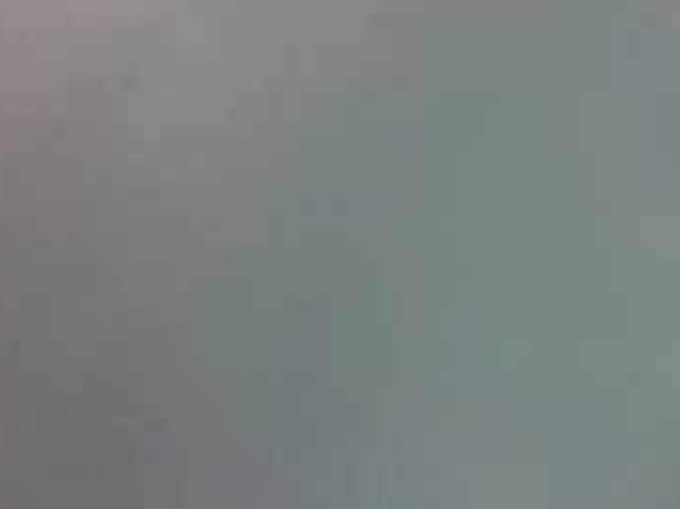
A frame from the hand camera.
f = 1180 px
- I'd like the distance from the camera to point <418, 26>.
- Roughly 22.8 cm from the viewpoint.
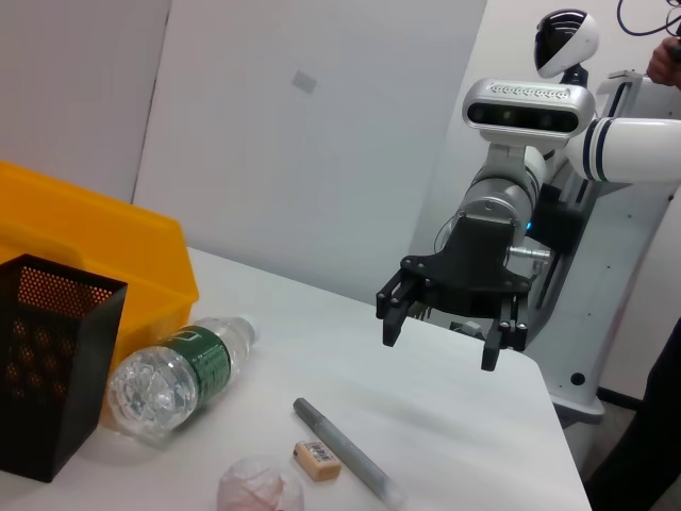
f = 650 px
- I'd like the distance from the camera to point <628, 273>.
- Roughly 199.9 cm from the viewpoint.
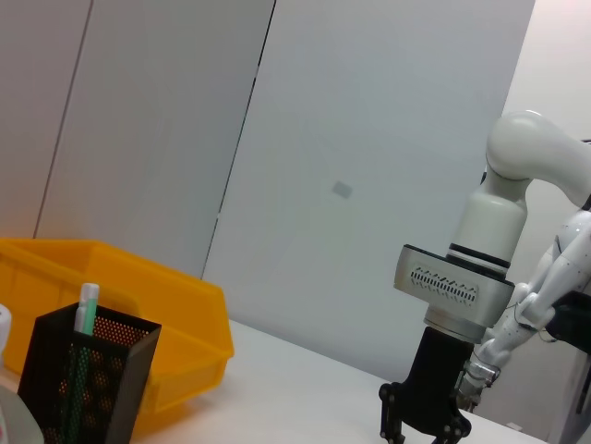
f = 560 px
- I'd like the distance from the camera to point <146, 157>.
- Roughly 74.8 cm from the viewpoint.
